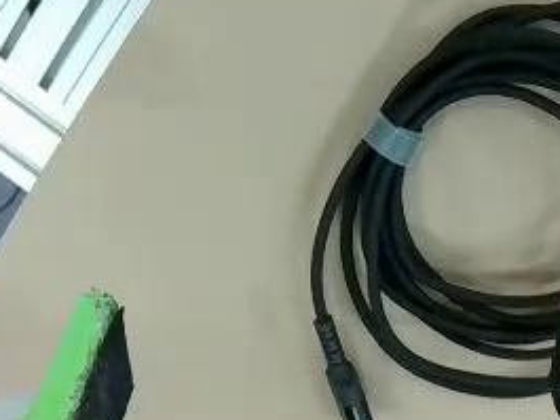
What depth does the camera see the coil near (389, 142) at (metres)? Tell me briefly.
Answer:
Looks like 0.243 m.
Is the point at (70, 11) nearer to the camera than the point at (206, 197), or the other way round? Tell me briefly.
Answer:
The point at (206, 197).
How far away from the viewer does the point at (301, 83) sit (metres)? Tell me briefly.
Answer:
Estimated at 0.258 m.
